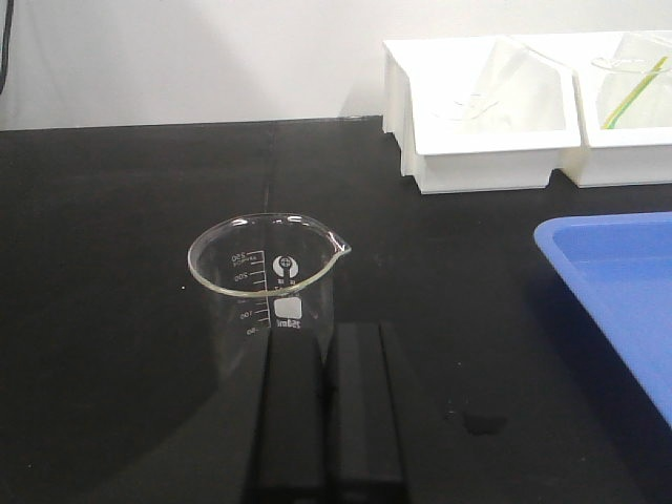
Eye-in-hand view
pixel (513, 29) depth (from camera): 713 millimeters.
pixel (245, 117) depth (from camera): 752 millimeters.
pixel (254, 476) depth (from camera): 67 millimeters.
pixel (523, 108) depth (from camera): 556 millimeters.
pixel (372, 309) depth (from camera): 373 millimeters.
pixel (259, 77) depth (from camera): 725 millimeters.
